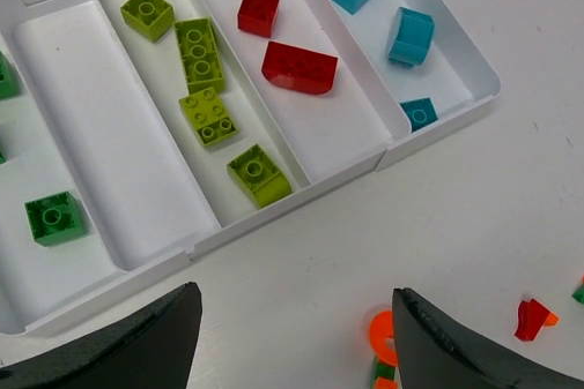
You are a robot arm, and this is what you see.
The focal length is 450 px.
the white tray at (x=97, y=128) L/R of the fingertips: Left.
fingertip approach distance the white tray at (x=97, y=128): 23.2cm.
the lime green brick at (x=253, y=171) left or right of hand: Left.
